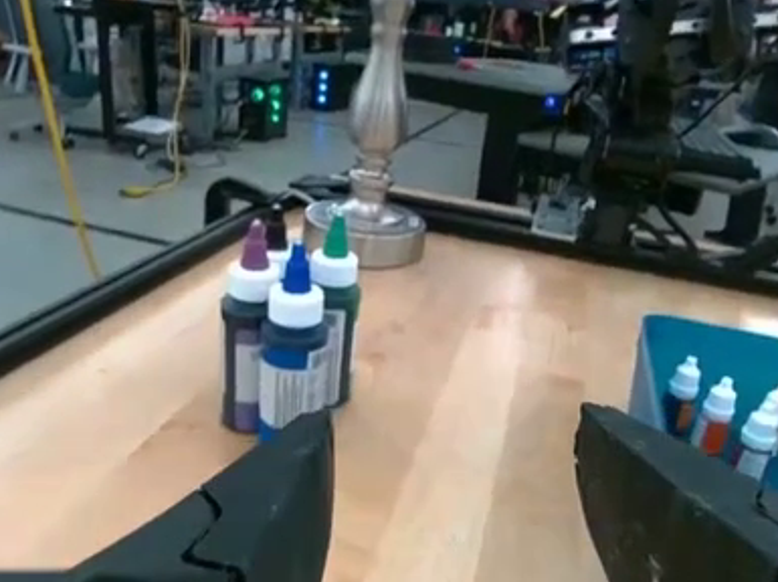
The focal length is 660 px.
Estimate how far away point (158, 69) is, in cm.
370.1
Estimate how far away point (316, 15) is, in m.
4.57
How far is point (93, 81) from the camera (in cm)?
377.8
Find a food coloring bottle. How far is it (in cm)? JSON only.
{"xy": [251, 275], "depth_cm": 33.7}
